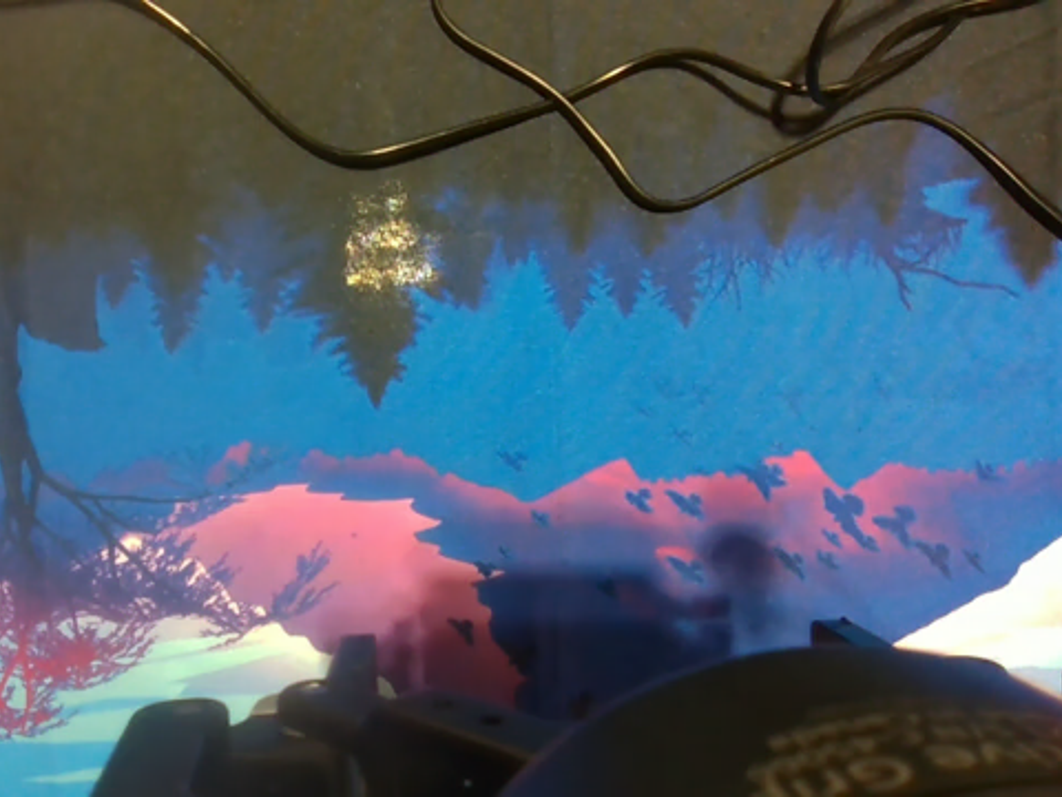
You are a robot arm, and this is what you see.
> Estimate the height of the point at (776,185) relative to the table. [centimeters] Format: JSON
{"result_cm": 0.0}
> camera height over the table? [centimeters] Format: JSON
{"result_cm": 42.7}
